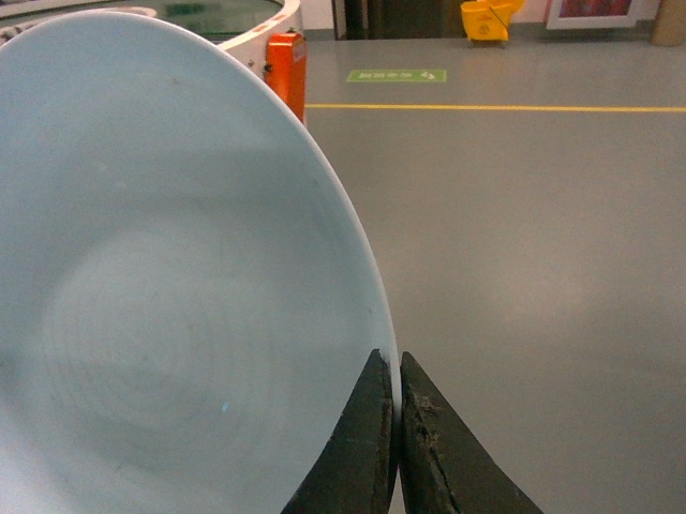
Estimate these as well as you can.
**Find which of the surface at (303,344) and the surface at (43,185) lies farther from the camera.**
The surface at (43,185)

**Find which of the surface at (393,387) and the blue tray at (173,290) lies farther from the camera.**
The blue tray at (173,290)

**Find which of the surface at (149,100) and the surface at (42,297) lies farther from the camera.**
The surface at (42,297)

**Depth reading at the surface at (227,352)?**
4.9in

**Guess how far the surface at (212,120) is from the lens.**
4.2in

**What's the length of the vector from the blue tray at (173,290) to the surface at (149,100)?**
2.2in

